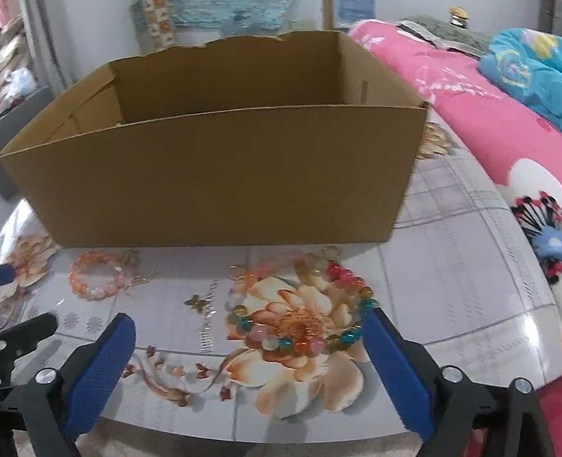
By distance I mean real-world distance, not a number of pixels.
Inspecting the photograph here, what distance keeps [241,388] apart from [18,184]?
0.227 metres

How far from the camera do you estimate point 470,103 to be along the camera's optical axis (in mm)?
336

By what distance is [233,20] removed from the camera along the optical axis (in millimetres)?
1630

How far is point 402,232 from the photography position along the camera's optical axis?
22.1 centimetres

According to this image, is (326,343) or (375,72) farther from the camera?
(375,72)

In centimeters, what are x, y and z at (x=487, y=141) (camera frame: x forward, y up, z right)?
(28.0, 10.5, 25.5)

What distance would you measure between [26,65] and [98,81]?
5.802ft

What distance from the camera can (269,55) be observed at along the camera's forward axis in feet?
1.002

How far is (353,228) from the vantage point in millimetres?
206

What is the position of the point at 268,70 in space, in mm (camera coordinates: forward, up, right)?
(319, 191, -11)

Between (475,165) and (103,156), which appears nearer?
(103,156)

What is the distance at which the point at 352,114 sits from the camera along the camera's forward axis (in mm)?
138

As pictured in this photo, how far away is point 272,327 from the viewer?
177 mm

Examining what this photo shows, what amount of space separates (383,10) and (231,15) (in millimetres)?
1037

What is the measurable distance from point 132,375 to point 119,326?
0.303ft

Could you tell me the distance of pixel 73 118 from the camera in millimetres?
236

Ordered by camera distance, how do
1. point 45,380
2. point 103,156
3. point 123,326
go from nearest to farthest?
point 45,380, point 123,326, point 103,156
